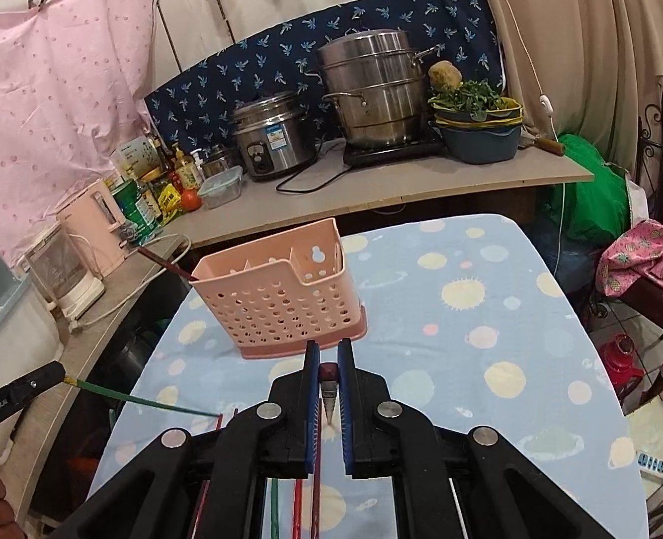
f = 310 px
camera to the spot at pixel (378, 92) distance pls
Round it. around 27 inches
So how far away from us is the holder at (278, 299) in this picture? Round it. around 14 inches
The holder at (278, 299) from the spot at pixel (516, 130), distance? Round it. around 26 inches
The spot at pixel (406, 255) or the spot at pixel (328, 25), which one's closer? the spot at pixel (406, 255)
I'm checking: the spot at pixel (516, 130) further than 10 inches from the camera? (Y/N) Y
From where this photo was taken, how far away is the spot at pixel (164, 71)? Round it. around 41 inches
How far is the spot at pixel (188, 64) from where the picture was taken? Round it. around 41 inches
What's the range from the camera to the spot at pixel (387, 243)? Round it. around 22 inches
